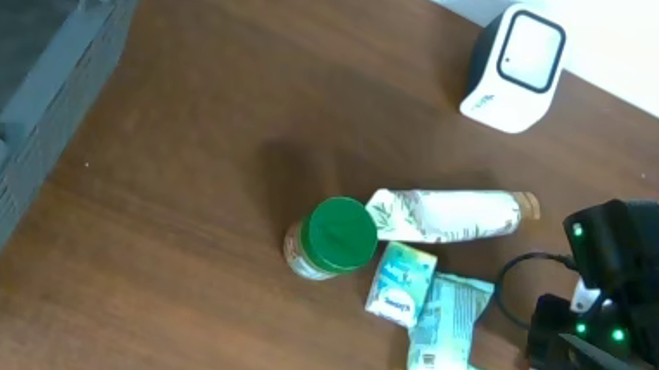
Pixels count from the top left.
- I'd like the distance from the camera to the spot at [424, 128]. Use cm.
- 67.8cm or so.
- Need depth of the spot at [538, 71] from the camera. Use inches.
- I'd estimate 26.4in.
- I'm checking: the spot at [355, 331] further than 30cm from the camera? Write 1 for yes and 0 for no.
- 1
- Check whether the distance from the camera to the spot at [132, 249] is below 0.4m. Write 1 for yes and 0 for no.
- 0
